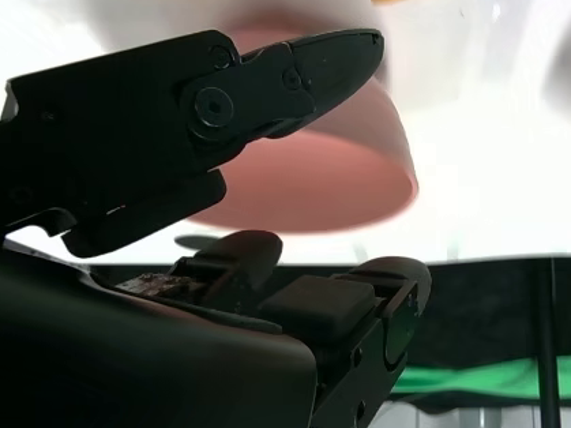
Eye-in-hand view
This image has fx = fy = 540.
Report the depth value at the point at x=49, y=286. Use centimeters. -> 6.6 cm
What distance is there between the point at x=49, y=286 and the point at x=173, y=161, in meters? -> 0.032 m
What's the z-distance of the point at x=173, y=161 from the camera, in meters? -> 0.090 m
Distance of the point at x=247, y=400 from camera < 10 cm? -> yes
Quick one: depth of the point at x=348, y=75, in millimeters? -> 118 mm
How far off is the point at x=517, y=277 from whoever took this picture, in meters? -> 0.791 m
